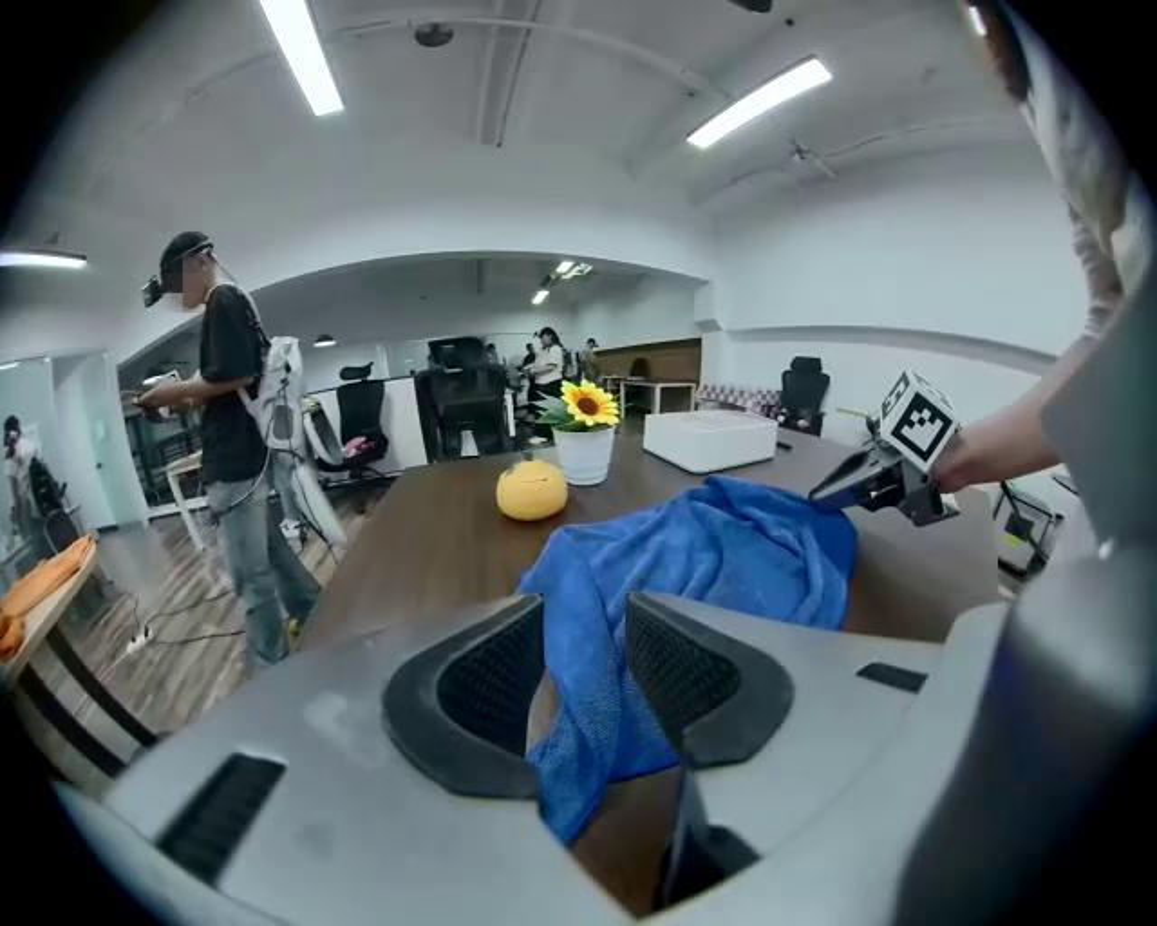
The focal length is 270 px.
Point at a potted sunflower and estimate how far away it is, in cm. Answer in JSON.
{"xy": [584, 420], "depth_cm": 39.0}
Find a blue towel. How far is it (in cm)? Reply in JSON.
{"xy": [749, 548], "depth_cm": 25.6}
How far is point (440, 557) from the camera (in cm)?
28.5
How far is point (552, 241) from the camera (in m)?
2.209
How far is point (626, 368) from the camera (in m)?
5.275
